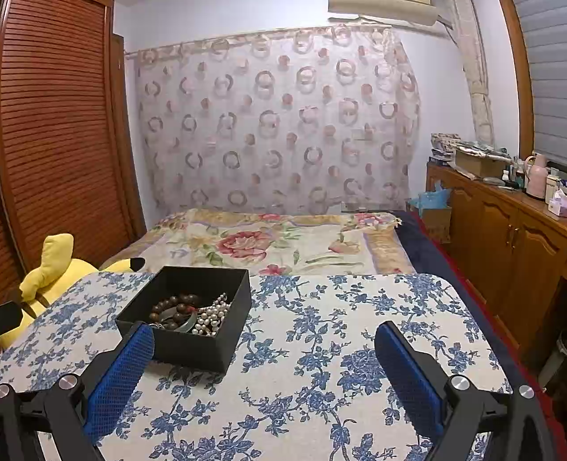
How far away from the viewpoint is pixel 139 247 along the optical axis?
1139mm

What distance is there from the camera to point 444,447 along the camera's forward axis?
3.9cm

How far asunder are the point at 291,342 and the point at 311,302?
0.260ft

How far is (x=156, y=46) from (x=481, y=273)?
2909 millimetres

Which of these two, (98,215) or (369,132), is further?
(369,132)

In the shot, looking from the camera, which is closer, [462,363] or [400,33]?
[462,363]

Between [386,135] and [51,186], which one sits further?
[386,135]

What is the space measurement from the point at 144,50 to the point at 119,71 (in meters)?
0.33

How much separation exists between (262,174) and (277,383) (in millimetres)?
2004

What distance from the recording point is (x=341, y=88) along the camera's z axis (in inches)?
73.36

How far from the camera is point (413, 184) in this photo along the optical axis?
2.08 m

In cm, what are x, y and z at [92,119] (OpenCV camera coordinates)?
(-88.0, -54.5, 97.5)

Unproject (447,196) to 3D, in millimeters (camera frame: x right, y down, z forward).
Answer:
(1157, -254, 1668)

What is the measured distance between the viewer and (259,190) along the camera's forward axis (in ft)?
7.20

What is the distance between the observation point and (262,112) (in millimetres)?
1974

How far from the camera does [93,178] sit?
1.03m

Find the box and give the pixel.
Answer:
(194, 351)

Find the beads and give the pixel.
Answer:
(174, 304)

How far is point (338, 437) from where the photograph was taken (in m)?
0.18
